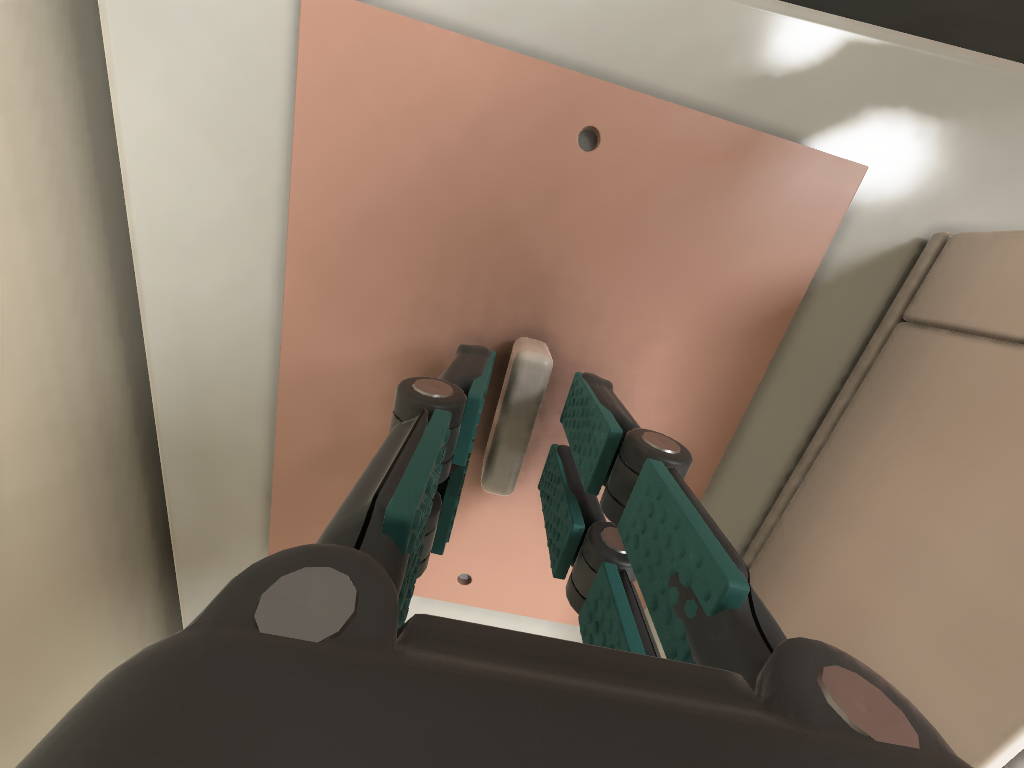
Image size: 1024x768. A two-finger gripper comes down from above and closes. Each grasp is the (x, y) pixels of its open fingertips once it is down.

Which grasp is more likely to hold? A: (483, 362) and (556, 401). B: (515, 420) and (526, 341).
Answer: A

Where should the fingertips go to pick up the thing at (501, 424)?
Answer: [[470, 397], [557, 417]]

